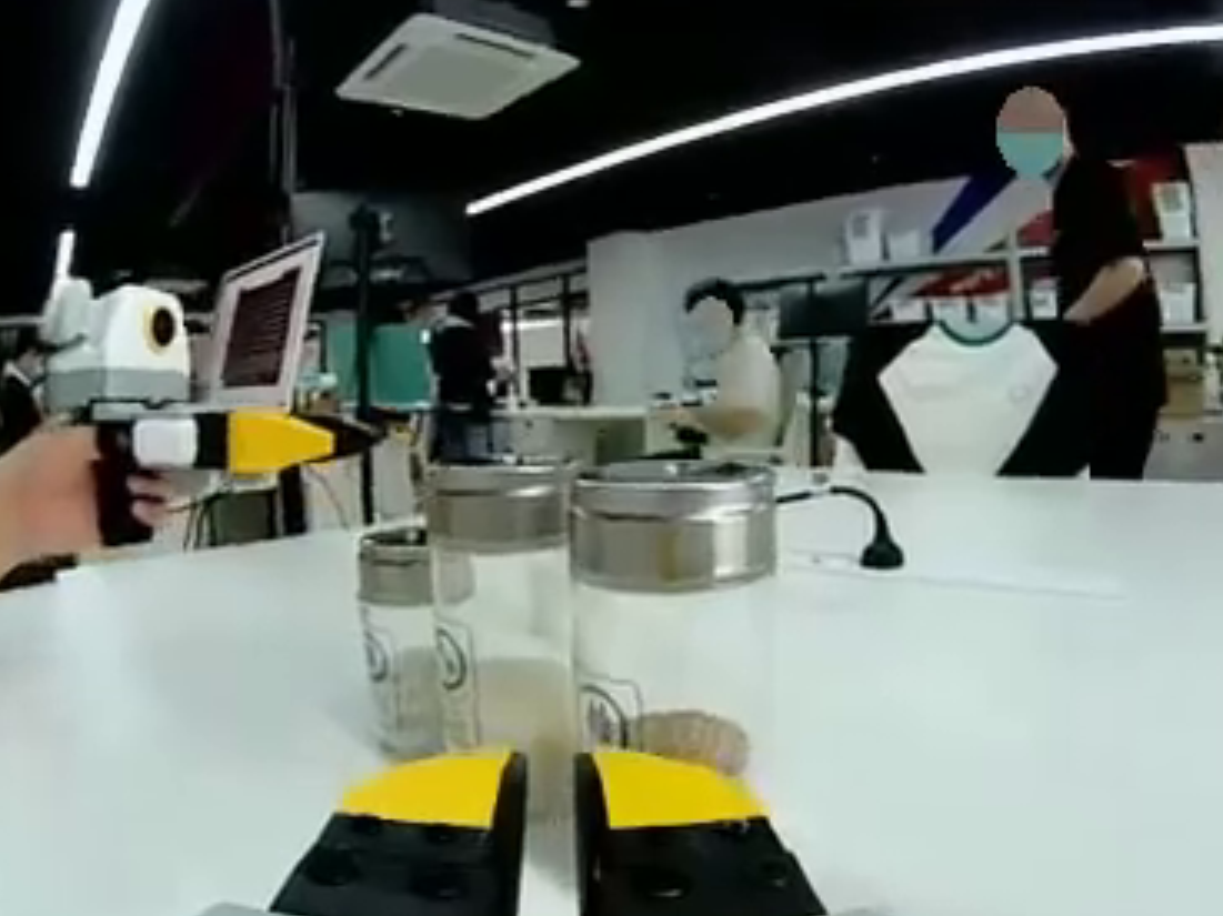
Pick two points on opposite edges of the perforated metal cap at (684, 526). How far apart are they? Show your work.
True size ≈ 5.1 cm
Endpoints: (571, 526), (774, 526)
Size in pixels = 774 - 571 = 203 px
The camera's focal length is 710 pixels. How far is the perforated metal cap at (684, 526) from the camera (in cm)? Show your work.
Distance from the camera = focal length · true size / size in pixels = 710 · 5.1 / 203 = 17.8 cm
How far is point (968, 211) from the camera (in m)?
4.39
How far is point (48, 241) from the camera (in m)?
4.45
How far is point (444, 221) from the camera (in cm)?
237.6
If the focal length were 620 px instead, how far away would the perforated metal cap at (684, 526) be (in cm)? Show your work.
Distance from the camera = focal length · true size / size in pixels = 620 · 5.1 / 203 = 15.6 cm
